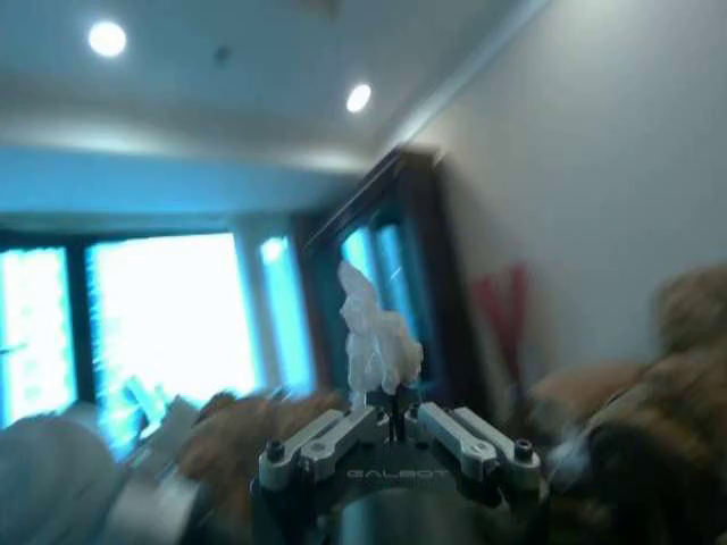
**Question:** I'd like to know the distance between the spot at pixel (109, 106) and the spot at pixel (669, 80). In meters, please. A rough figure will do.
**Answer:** 3.08 meters

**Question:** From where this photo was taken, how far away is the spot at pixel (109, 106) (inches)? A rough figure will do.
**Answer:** 89 inches

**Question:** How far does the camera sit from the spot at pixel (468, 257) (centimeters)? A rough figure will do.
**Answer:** 269 centimeters

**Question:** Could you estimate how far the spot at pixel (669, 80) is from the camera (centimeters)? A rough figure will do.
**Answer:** 173 centimeters

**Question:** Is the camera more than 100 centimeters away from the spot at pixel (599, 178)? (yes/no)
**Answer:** Yes

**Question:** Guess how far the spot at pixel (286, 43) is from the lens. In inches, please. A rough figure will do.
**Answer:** 88 inches

